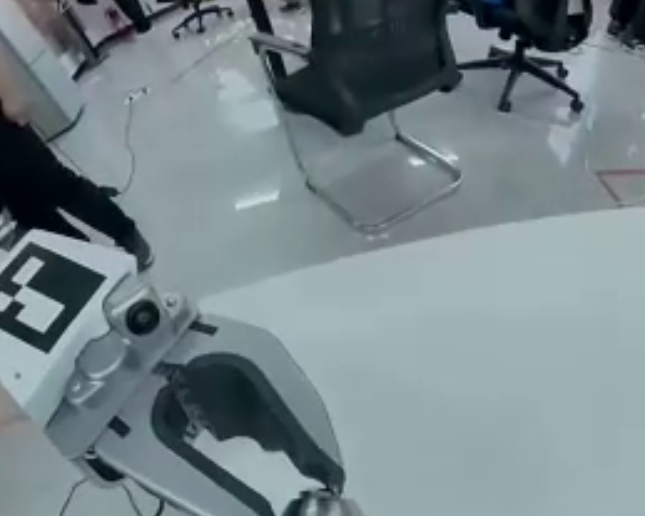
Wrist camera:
How far back from the lens is pixel (118, 362)? Answer: Depth: 16 centimeters.
Can you see whether pixel (83, 327) or pixel (175, 477) is farther from the camera? Answer: The farther one is pixel (83, 327).
Estimate how far from the lens pixel (95, 372) is. Answer: About 15 centimeters from the camera.
depth of pixel (58, 312) Answer: Estimated at 15 centimeters.
For this image, is pixel (133, 392) less than 9 centimeters away from the camera? Return a boolean. Answer: false
What's the distance from my viewpoint to pixel (65, 300)? Answer: I'd say 16 centimeters.
